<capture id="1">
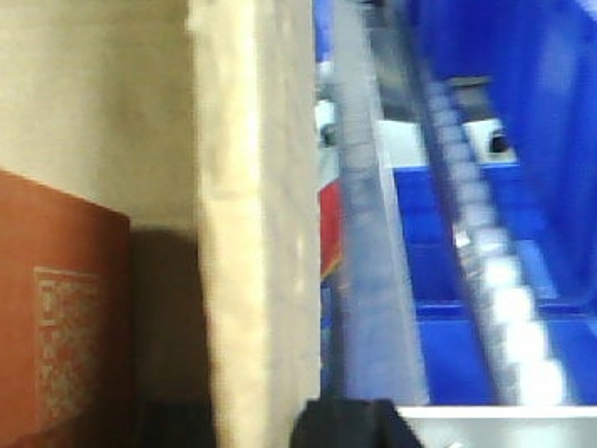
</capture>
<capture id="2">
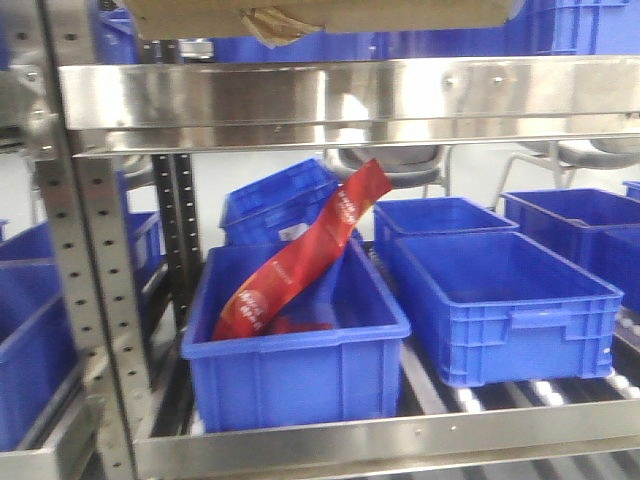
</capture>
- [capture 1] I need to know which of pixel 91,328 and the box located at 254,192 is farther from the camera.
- Pixel 91,328.
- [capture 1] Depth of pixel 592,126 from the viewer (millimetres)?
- 508 millimeters.
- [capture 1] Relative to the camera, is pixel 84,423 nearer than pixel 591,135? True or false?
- True.
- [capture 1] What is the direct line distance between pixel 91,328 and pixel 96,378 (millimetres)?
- 12 millimeters.
